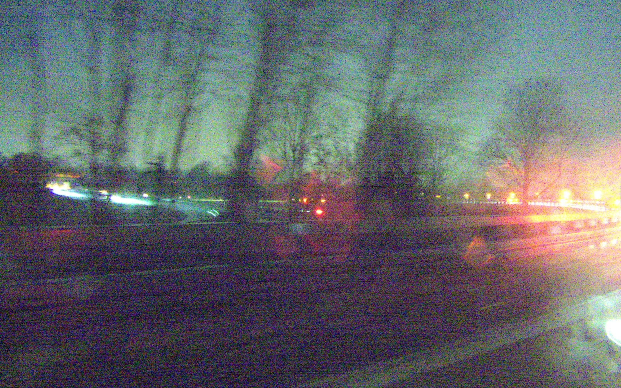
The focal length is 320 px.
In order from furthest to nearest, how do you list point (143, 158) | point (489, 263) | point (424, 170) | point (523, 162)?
point (523, 162) > point (424, 170) > point (143, 158) > point (489, 263)

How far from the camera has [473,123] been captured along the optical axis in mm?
12077

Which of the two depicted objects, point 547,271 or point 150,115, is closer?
point 547,271

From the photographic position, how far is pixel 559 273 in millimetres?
6297

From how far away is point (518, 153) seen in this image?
25244mm

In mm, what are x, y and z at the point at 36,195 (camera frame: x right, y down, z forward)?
(-11961, -50, 13757)

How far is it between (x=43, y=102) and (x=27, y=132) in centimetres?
152

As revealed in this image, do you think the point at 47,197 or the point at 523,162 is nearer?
the point at 47,197

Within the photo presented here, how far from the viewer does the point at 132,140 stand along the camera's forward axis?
974 centimetres

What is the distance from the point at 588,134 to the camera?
81.1 ft

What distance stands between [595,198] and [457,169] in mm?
56320

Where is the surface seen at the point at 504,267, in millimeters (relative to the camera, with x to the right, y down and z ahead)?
(3849, 1372, 6410)

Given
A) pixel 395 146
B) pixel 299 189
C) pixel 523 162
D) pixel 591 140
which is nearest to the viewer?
pixel 395 146

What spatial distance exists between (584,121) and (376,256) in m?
23.3

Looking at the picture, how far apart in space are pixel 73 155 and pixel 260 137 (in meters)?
20.8

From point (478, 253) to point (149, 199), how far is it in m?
12.5

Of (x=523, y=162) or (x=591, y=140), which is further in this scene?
(x=523, y=162)

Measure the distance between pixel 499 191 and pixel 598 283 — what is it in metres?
84.4

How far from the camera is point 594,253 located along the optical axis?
8.42 metres

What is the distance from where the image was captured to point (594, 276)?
20.8ft

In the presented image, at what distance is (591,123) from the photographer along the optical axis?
2454 cm

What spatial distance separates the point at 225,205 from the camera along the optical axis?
37.7 ft

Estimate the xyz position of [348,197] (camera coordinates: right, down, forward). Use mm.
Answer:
(1355, 41, 12052)
